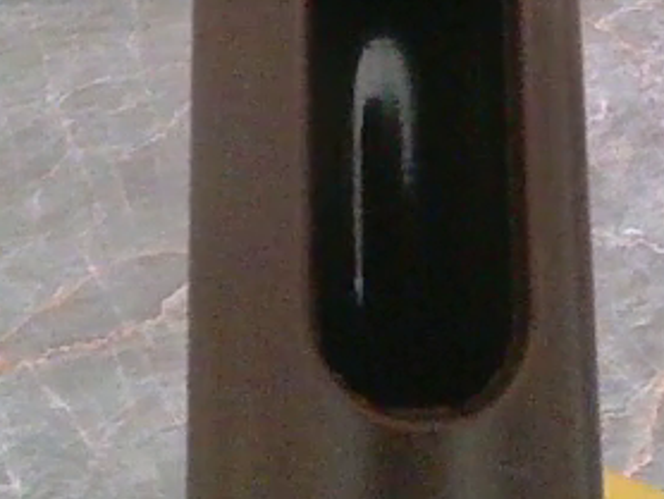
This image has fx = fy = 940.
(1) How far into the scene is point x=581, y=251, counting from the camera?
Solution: 0.057 metres.
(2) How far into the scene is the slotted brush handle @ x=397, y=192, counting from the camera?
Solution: 0.060 metres.
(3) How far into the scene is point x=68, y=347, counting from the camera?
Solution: 0.240 metres.
